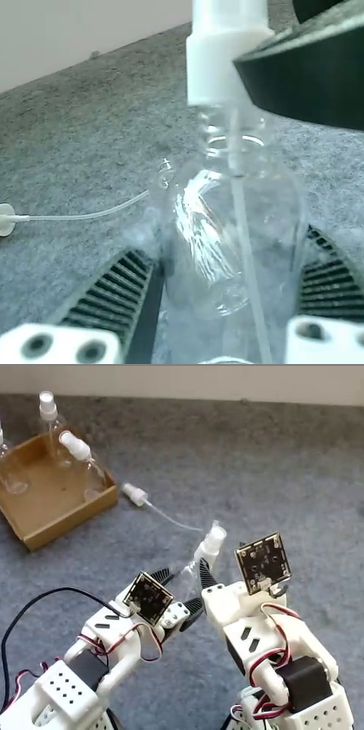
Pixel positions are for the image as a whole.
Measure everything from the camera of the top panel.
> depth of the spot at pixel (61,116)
0.353 meters
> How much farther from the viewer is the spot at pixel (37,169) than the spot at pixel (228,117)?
0.211 meters
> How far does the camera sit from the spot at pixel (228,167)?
0.090 meters
